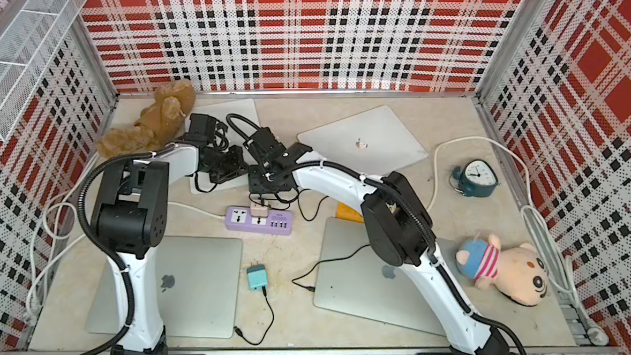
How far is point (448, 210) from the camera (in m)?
0.987
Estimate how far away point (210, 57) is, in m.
1.186
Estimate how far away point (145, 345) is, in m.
0.635
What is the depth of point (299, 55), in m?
1.200
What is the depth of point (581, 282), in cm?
88.3
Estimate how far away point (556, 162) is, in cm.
96.0
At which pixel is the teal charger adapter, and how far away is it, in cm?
(257, 278), 85.3 cm
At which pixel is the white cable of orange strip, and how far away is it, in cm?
(471, 137), 112.1 cm
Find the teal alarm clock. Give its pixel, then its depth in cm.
(476, 177), 98.6 cm
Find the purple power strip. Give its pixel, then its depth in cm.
(238, 218), 93.6 cm
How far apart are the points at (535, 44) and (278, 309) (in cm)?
92.6
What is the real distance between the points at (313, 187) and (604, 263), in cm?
65.1
